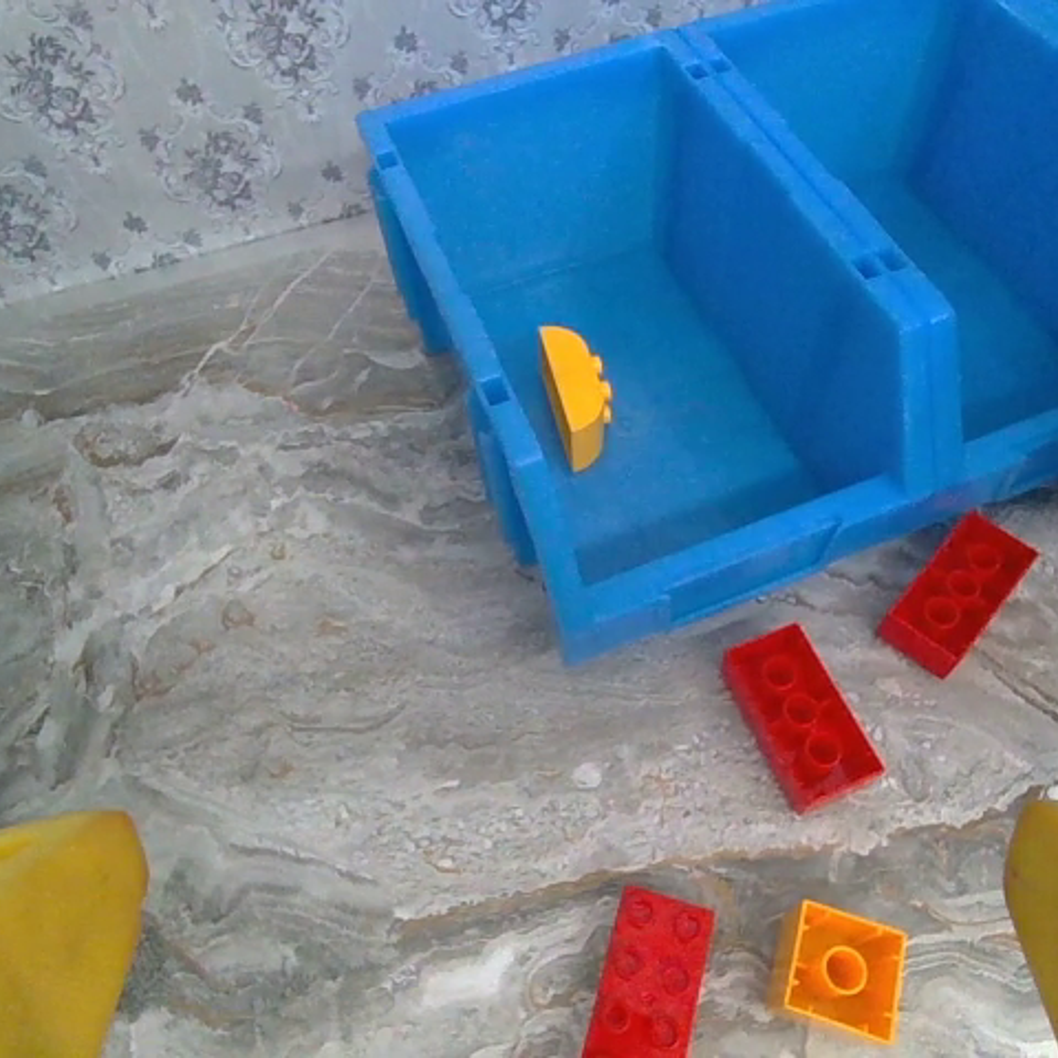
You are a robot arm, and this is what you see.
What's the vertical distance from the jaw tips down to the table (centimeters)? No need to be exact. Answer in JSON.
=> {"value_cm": 24}
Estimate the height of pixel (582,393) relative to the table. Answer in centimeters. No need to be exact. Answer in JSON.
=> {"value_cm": 4}
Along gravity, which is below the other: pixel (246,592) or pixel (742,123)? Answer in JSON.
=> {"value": "pixel (246,592)"}
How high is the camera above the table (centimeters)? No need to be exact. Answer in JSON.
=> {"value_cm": 33}
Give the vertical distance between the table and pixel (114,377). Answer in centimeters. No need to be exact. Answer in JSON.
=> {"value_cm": 0}
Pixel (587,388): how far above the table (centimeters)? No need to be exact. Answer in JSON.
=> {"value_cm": 4}
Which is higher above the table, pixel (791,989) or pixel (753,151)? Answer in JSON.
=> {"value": "pixel (753,151)"}
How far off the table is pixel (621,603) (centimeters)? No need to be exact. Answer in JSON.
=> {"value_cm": 6}
